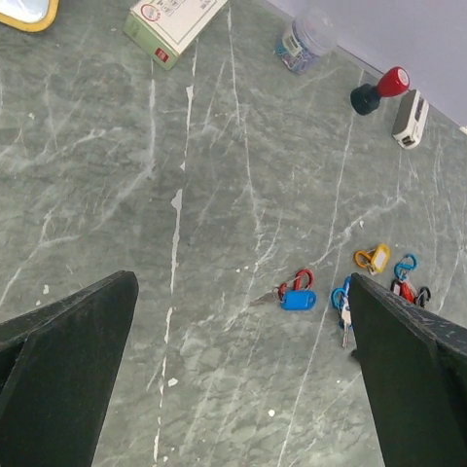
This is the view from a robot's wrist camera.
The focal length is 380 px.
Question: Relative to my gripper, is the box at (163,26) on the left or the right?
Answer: Left

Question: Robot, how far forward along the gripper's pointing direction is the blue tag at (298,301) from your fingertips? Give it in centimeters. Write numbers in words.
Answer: Thirteen centimetres

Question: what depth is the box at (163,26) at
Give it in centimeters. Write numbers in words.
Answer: Thirty-five centimetres

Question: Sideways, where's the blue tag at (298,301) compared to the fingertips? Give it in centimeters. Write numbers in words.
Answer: Right: four centimetres

